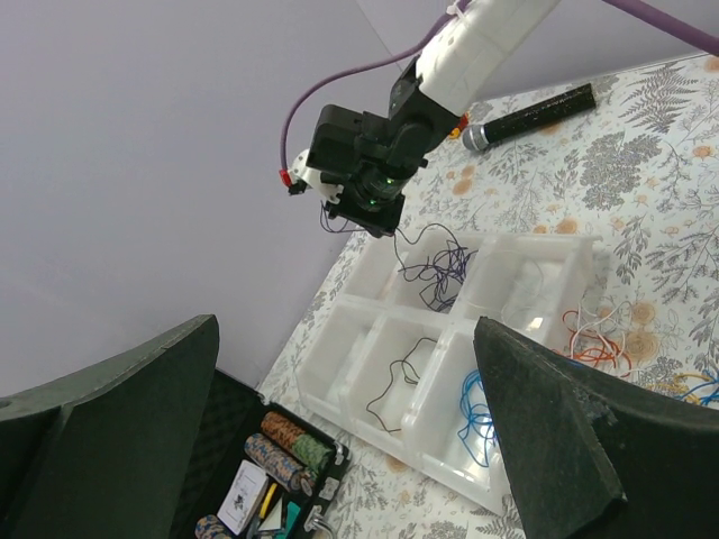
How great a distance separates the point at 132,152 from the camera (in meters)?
0.71

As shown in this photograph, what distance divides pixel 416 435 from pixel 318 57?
0.76 metres

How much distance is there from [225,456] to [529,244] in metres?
0.60

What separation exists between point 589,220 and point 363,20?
66.6 cm

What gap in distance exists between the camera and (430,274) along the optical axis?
0.70 m

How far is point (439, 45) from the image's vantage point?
1.294 ft

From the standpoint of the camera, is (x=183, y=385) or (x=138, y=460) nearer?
(x=138, y=460)

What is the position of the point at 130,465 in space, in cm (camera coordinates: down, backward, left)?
(4.0, -9.1, 4.6)

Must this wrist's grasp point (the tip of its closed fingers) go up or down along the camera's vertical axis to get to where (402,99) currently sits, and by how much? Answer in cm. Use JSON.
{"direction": "up", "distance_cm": 18.7}

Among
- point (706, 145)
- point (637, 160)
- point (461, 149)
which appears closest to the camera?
point (706, 145)

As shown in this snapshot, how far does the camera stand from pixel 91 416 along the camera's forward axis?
0.08 metres

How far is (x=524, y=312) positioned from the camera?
1.975 ft

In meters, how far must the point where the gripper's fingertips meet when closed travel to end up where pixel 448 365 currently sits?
0.43

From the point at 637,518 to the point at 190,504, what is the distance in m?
0.80

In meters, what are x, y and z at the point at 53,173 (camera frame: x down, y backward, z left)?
(-0.148, -0.643, 0.439)

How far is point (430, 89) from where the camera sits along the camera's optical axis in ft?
1.32

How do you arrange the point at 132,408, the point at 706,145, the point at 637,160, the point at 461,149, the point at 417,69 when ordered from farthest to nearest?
the point at 461,149
the point at 637,160
the point at 706,145
the point at 417,69
the point at 132,408

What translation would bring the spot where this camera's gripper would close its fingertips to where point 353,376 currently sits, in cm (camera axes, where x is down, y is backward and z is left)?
(12.8, -47.3, -0.5)

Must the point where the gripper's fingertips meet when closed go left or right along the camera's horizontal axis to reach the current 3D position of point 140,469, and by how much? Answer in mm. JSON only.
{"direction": "left", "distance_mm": 44}

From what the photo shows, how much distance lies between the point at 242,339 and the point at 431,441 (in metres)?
0.45

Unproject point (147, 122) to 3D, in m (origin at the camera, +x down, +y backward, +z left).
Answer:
(-0.247, -0.717, 0.333)

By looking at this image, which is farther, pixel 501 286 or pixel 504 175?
pixel 504 175

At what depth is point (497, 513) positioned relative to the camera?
47.0cm

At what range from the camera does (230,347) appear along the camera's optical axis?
84.2 centimetres

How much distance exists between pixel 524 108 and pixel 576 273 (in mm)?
464

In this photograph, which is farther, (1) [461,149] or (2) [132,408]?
(1) [461,149]

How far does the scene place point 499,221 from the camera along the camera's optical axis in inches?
28.64
